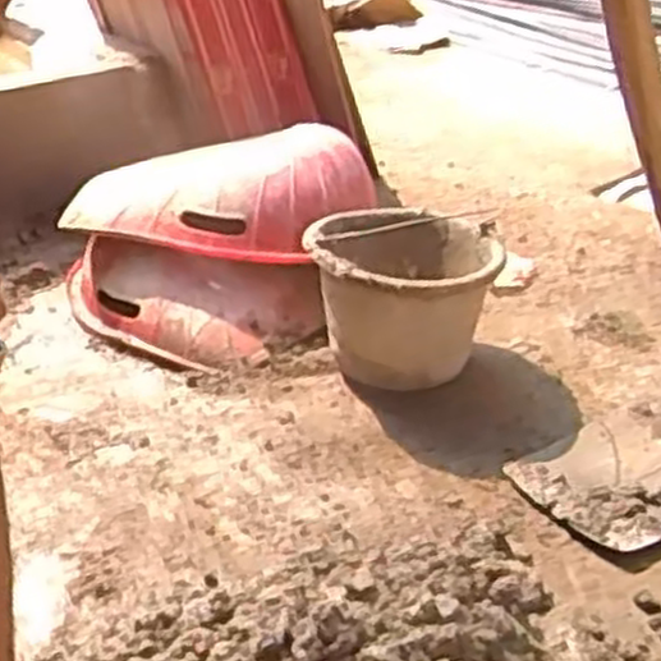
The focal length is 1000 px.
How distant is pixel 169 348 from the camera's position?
1.20m

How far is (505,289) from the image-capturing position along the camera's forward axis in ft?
4.39

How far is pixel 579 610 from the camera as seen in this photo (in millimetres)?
858

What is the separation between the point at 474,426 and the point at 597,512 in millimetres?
196

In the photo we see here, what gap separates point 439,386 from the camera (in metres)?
1.15

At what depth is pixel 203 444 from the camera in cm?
107.4

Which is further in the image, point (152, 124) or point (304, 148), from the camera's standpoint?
point (152, 124)

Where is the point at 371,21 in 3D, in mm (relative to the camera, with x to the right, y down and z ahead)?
(106, -806, 2547)

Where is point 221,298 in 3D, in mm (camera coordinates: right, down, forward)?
(-131, -40, 1220)

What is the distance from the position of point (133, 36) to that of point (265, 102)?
9.90 inches

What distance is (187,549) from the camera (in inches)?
37.18

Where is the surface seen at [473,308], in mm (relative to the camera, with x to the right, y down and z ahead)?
(158, -25, 1096)

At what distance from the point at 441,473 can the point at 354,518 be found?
106 mm

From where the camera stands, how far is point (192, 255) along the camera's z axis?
1.26m

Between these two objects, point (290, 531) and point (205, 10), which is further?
point (205, 10)

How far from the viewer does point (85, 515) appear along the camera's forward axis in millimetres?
987

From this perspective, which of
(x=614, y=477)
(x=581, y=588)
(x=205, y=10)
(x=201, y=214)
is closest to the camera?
(x=581, y=588)

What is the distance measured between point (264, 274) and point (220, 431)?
24.9 cm

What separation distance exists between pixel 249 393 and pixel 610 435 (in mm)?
397

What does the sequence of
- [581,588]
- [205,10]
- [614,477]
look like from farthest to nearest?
[205,10] > [614,477] > [581,588]

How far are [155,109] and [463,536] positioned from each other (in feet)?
2.94

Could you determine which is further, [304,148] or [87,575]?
[304,148]

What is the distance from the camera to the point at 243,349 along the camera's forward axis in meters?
1.18
